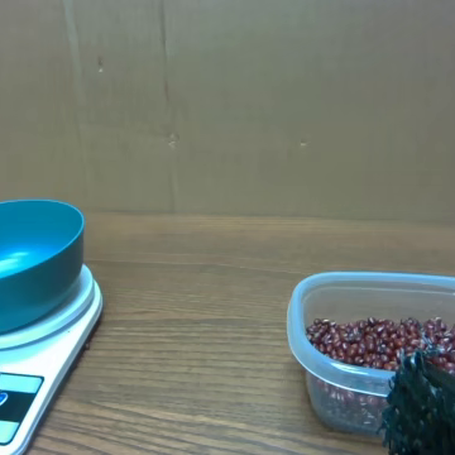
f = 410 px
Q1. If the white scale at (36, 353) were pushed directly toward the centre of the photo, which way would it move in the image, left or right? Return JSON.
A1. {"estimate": "right"}

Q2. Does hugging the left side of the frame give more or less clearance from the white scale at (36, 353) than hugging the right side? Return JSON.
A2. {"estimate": "less"}

